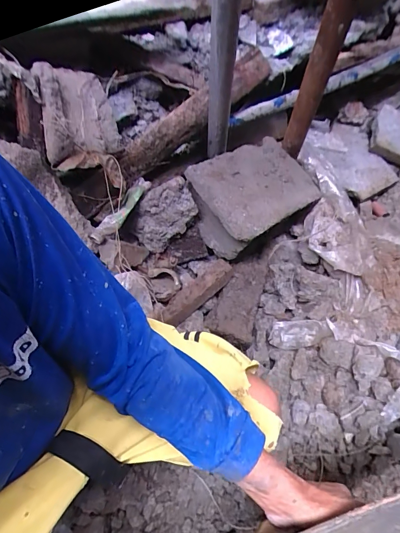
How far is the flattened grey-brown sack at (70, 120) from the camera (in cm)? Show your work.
Endpoints: (34, 62), (57, 165)
Physical size ≈ 22.6 cm
Size in pixels = √((57 - 34)² + (165 - 62)²) = 106 px
Focal length ≈ 350 px
Depth = focal length · physical size / size in pixels = 350 · 22.6 / 106 = 74.6 cm
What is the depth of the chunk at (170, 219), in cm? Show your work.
Endpoints: (137, 238), (190, 191)
Physical size ≈ 16.6 cm
Size in pixels = √((190 - 137)² + (238 - 191)²) = 71 px
Depth = focal length · physical size / size in pixels = 350 · 16.6 / 71 = 81.8 cm
